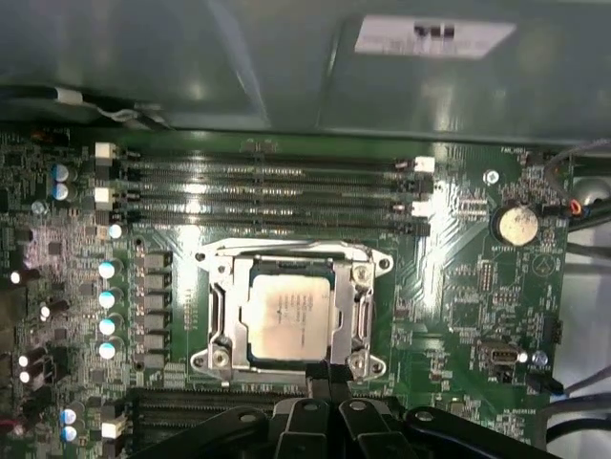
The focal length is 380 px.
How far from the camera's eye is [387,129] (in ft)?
0.593

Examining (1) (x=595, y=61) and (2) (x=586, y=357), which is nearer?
(1) (x=595, y=61)

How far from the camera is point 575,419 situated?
217 mm

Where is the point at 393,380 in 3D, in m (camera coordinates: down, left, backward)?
(0.079, -0.048, -0.204)

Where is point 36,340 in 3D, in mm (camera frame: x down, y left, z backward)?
(57, 143, -199)

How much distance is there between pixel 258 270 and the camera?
192 millimetres

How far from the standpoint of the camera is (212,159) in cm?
19.1

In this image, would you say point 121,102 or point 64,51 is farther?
point 121,102

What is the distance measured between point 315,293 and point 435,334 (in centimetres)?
7.0

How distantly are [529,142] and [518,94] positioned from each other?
0.291 ft

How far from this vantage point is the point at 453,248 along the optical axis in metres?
0.198

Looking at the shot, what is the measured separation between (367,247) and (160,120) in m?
0.122

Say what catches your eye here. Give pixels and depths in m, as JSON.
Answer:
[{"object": "metal-framed socket", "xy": [218, 326], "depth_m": 0.195}]

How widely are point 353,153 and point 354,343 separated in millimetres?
98

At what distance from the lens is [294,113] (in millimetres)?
155

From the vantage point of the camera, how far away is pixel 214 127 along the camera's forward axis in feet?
0.624

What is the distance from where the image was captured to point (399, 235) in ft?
0.648

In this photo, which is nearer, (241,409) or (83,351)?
(241,409)
